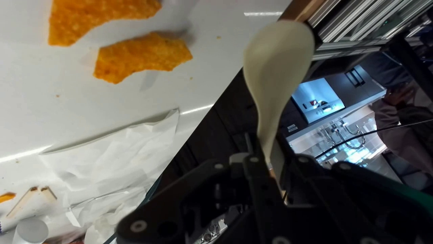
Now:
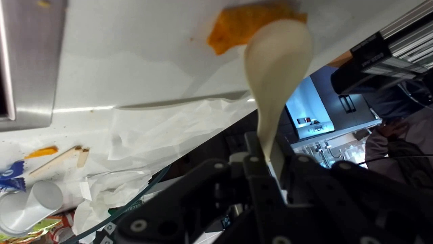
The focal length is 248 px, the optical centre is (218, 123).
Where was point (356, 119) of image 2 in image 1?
[367, 91]
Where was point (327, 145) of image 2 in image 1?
[343, 123]
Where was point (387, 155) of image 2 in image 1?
[399, 123]
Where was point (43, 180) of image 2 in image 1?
[26, 218]
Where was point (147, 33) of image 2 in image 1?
[8, 103]
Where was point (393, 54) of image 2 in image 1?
[324, 40]
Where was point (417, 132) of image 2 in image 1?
[424, 95]
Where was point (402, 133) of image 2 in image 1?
[409, 99]
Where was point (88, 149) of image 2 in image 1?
[47, 188]
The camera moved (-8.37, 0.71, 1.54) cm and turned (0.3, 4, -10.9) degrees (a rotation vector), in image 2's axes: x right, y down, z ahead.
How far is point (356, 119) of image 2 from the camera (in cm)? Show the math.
In image 1: (367, 91)
Lens distortion: small
Corrected for the turn = (367, 91) rotated by (-0.3, -4, 10.9) degrees = (347, 120)
Disparity in x = 347 - 356 = -9 px, too small to triangulate
Depth by eye ≈ 246.6 cm
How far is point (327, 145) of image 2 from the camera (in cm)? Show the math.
In image 1: (343, 123)
Lens distortion: small
Corrected for the turn = (343, 123) rotated by (-0.3, -4, 10.9) degrees = (320, 146)
Disparity in x = 320 - 327 = -7 px, too small to triangulate
Depth by eye ≈ 306.0 cm
